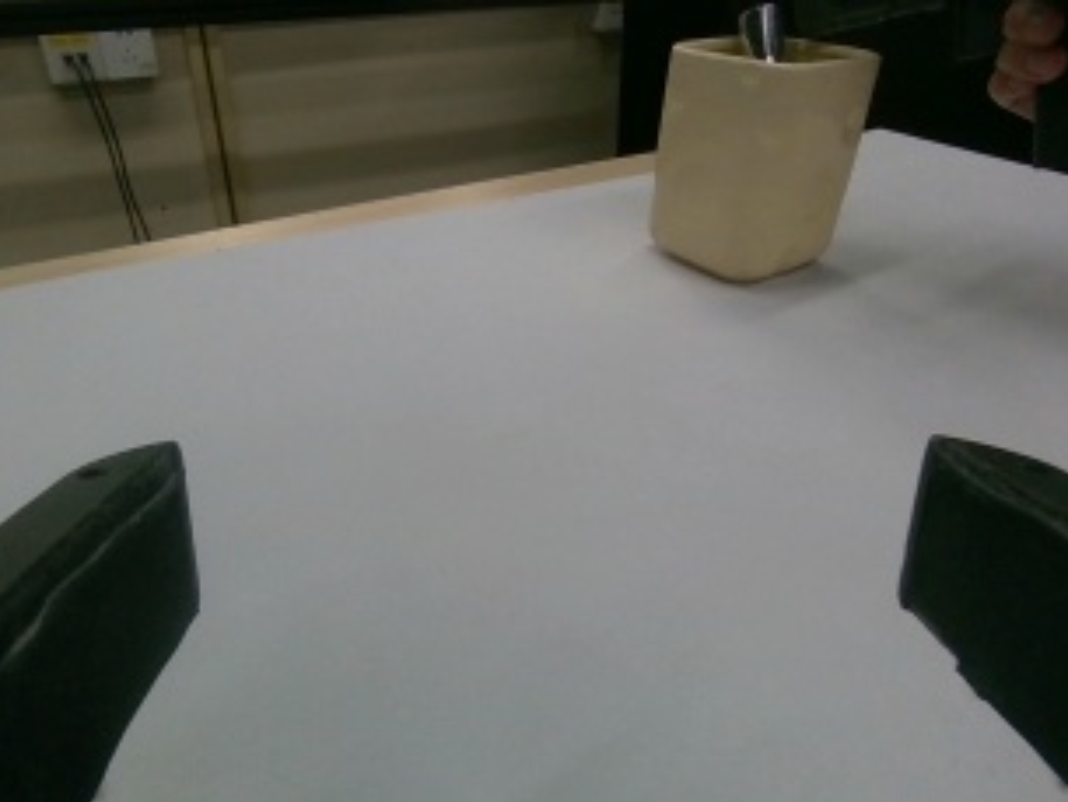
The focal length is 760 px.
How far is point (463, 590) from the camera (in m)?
0.220
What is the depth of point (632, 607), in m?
0.215
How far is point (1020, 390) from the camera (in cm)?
31.2
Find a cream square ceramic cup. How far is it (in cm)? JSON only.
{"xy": [765, 120], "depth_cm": 34.5}
